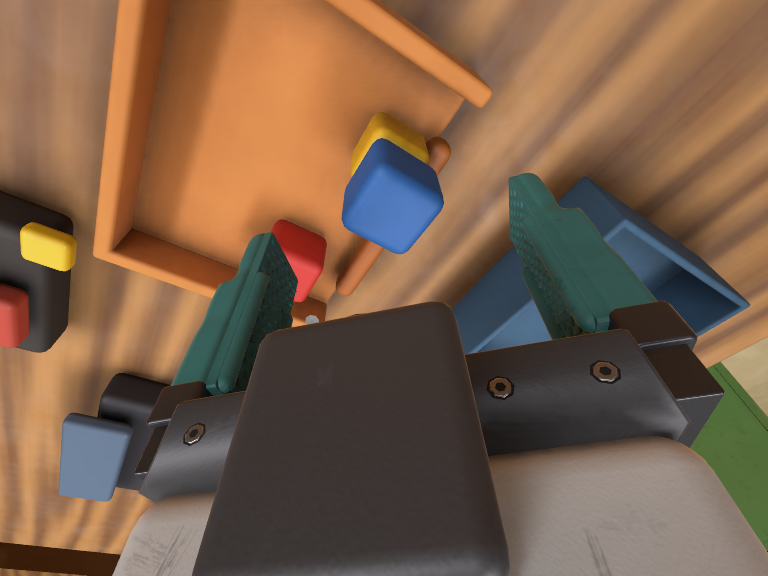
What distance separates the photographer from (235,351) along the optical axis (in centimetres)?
10.7

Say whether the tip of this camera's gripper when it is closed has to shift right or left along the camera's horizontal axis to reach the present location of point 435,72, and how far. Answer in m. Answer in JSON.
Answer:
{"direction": "right", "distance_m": 0.020}

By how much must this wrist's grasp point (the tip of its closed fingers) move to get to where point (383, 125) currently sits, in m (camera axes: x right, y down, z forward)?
(-0.004, -0.058, 0.029)

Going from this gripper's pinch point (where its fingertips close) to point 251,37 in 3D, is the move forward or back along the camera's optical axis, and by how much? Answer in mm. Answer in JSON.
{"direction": "forward", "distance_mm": 27}

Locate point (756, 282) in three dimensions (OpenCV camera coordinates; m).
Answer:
(0.310, -0.005, 0.311)

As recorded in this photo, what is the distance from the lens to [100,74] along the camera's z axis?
199 millimetres

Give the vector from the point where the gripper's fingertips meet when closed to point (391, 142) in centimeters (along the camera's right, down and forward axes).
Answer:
(0.0, -4.7, 2.2)

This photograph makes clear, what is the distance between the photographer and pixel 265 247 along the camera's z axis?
0.477ft

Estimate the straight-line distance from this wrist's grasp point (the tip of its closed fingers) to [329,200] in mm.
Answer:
101

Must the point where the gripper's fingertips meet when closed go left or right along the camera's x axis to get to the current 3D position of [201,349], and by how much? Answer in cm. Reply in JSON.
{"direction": "left", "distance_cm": 5.7}

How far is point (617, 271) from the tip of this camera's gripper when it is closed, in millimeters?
86

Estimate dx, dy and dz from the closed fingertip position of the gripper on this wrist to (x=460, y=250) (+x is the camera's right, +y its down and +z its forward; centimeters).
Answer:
(5.4, -0.6, 12.6)

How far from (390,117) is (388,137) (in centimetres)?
2.3

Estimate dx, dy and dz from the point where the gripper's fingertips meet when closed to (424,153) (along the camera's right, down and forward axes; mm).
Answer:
(17, -47, 36)

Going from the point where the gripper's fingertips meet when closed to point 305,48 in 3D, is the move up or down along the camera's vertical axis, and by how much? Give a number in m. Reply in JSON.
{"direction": "up", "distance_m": 0.097}

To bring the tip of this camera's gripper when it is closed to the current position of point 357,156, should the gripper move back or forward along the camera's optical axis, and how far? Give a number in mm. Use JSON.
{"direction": "forward", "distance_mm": 41}

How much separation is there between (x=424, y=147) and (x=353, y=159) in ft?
0.128

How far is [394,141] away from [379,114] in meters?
0.025

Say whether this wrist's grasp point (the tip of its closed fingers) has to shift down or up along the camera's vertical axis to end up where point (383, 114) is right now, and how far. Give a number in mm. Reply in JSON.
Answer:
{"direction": "up", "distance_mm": 70}

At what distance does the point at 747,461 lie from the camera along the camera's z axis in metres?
0.572
